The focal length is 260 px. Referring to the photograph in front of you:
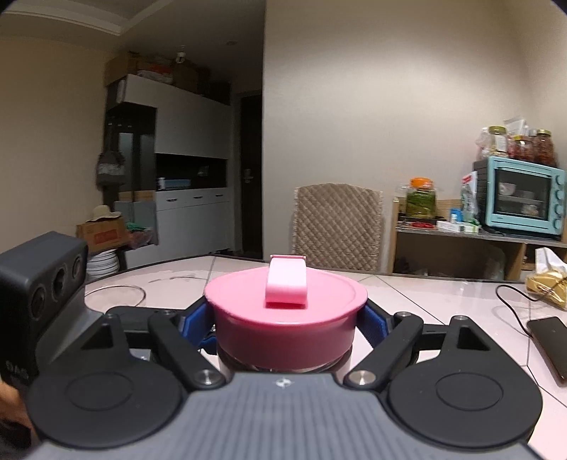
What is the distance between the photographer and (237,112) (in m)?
2.993

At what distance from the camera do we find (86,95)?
1526 millimetres

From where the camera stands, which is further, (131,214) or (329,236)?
(131,214)

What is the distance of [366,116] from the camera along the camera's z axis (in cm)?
120.1

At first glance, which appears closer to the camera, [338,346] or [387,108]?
[338,346]

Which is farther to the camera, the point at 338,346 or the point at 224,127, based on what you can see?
the point at 224,127

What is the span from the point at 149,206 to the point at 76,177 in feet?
2.490

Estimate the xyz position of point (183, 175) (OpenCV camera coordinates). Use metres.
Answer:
(-1.122, -0.706, 2.724)

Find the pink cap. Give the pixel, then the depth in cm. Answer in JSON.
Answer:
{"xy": [284, 329], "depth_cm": 10.3}

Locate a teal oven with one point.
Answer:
(525, 198)

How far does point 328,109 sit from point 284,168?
412mm

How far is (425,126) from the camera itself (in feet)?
3.574

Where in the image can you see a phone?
(549, 340)

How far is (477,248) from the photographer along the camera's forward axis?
100.4 centimetres

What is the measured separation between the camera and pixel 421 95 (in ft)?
3.484

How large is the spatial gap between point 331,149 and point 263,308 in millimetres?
1317

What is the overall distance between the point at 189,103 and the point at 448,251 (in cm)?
259.9

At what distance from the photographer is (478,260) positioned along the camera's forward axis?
1.013 m

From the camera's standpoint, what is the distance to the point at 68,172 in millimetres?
1559

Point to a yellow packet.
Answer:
(546, 283)

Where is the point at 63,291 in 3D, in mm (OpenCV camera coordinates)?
(-123, 29, 106)
